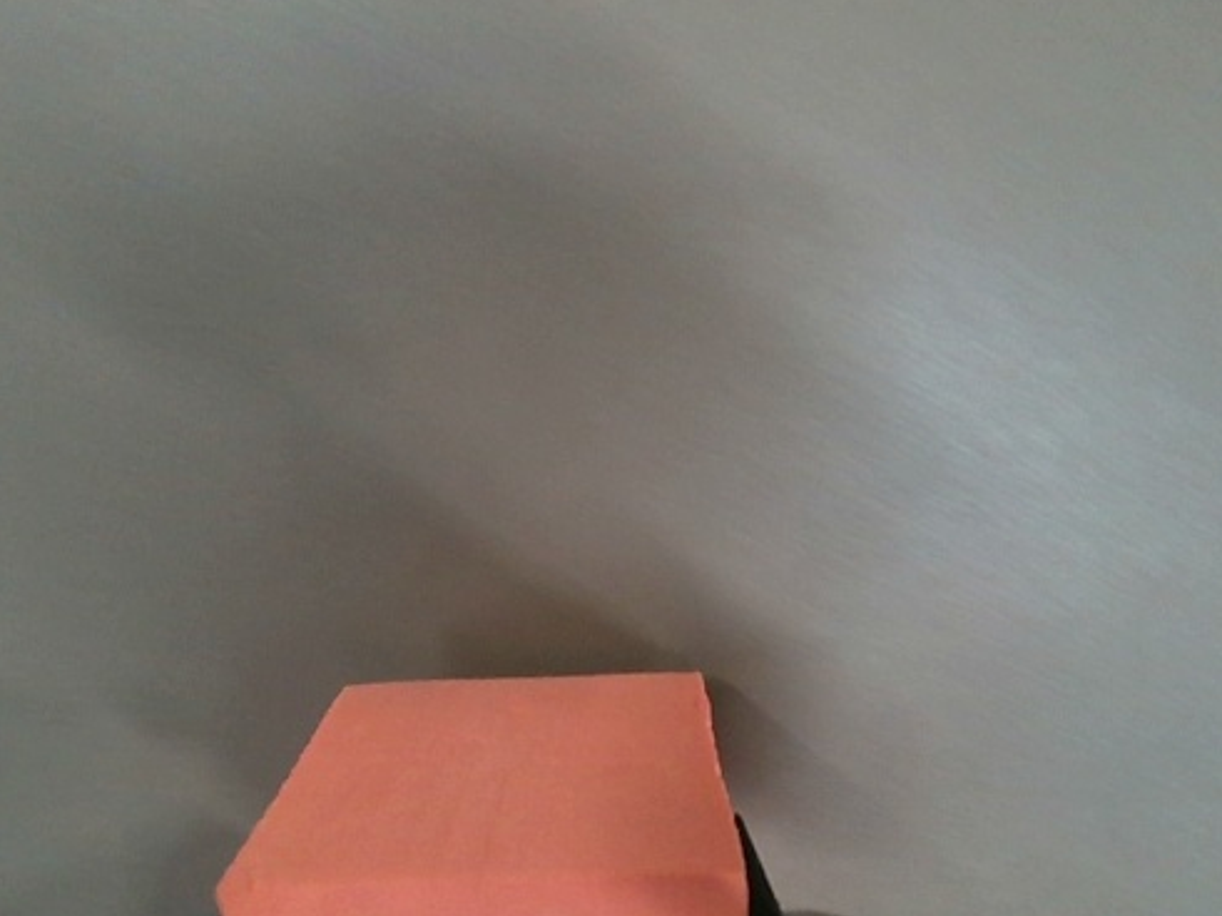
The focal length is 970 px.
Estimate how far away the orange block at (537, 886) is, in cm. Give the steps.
Actual span ≈ 6.0 cm
Endpoints: (220, 886), (745, 886)
Apparent span = 745 - 220 = 525 px
Distance = focal length * actual span / apparent span = 970 * 6.0 / 525 = 11.1 cm
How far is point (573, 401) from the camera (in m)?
0.163
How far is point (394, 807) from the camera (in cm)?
12.7
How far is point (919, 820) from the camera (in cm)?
17.3
